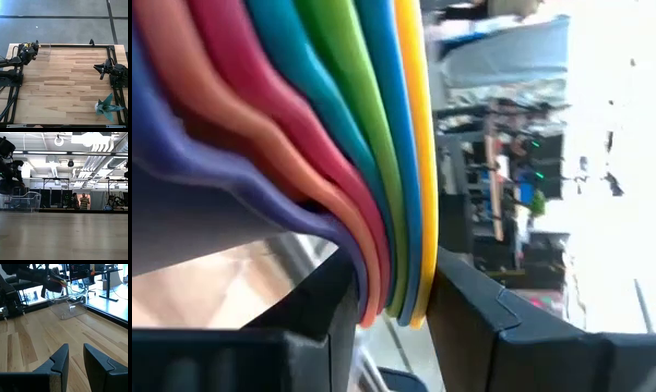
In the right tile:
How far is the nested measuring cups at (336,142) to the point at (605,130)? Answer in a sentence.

The nested measuring cups at (336,142) and the point at (605,130) are 4.32 m apart.

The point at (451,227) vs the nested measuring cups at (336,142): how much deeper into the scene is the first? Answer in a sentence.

The camera's distance to the point at (451,227) is greater than its distance to the nested measuring cups at (336,142) by 3.18 m.

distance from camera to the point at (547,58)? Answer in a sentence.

The point at (547,58) appears at a camera distance of 3.74 m.

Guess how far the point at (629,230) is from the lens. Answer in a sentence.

The photo places the point at (629,230) at a depth of 3.84 m.

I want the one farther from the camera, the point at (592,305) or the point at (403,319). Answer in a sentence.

Of the point at (592,305) and the point at (403,319), the more distant from the viewpoint is the point at (592,305).

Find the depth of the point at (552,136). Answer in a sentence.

Relative to the camera, the point at (552,136) sits at a depth of 3.83 m.

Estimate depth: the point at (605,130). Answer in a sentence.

The z-distance from the camera to the point at (605,130) is 3.77 m.

